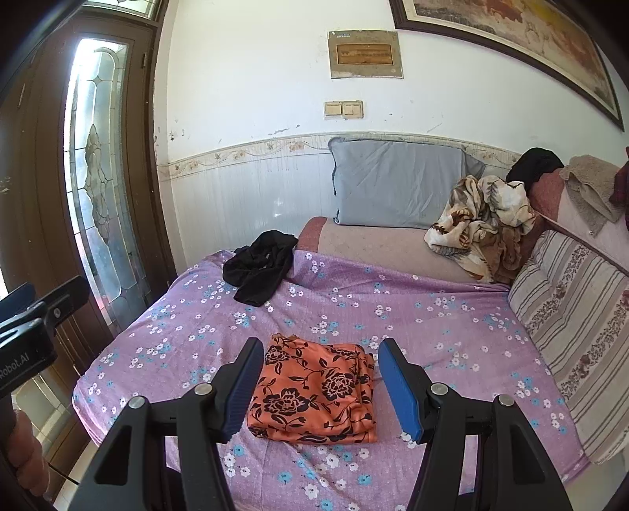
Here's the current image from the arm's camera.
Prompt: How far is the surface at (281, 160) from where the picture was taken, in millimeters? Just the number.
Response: 1030

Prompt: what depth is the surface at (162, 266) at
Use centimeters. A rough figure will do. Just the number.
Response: 121

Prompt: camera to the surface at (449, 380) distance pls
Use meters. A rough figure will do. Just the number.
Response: 0.47

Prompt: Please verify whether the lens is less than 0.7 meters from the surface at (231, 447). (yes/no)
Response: Yes

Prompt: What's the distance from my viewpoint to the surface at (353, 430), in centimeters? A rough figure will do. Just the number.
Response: 34

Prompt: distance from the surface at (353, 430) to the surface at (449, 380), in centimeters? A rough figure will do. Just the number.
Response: 28

